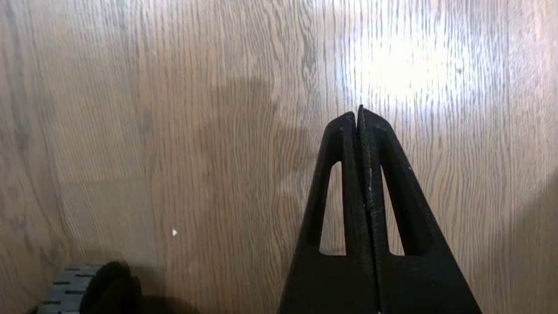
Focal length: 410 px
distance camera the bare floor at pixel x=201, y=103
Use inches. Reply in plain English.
The bare floor at pixel x=201, y=103 appears at a camera distance of 22.3 inches.
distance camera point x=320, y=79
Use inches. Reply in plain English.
Point x=320, y=79 appears at a camera distance of 21.3 inches.
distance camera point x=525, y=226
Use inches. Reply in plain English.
Point x=525, y=226 appears at a camera distance of 21.3 inches.
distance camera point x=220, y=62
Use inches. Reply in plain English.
Point x=220, y=62 appears at a camera distance of 21.8 inches.
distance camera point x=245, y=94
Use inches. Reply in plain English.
Point x=245, y=94 appears at a camera distance of 21.9 inches.
